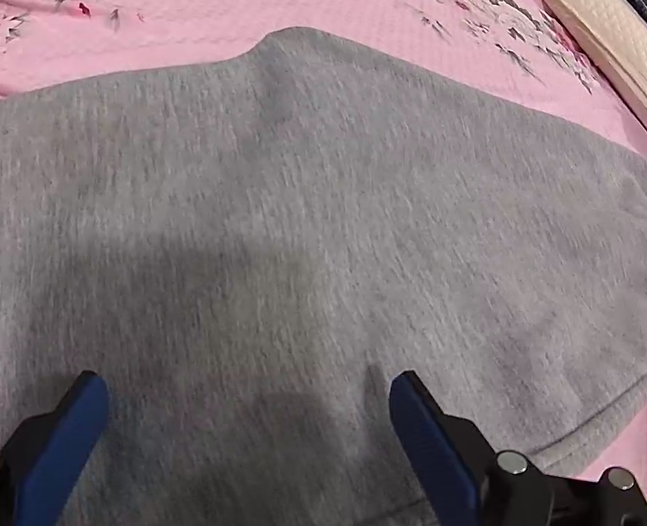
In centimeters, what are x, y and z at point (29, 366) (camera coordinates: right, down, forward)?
(-8.2, 3.0, 9.7)

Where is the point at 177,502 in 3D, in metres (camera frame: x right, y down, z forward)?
(-0.036, 0.064, 0.095)

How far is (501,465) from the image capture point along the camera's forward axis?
7.5 centimetres

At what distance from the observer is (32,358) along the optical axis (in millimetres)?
98

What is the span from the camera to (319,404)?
121mm

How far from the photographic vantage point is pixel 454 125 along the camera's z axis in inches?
8.46

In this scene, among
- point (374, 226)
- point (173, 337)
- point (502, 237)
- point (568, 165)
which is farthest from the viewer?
point (568, 165)

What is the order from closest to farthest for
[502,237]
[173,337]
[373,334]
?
1. [173,337]
2. [373,334]
3. [502,237]

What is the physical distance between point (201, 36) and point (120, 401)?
216 mm

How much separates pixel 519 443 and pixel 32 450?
149 mm

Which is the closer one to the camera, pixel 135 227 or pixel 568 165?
pixel 135 227

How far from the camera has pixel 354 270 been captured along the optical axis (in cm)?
14.8

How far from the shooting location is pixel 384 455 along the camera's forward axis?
12.0cm

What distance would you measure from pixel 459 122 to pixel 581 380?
0.475 feet

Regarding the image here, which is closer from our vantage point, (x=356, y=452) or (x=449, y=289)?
(x=356, y=452)

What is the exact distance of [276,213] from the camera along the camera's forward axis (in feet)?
0.485

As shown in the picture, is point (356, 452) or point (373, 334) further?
point (373, 334)

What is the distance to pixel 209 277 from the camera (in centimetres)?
12.9

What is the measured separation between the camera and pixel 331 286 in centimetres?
14.2

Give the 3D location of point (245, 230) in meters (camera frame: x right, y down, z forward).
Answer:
(-0.026, -0.011, 0.141)

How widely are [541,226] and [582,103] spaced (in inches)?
12.08

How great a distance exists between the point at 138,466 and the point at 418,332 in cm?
9.9

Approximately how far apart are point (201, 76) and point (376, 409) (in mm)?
151
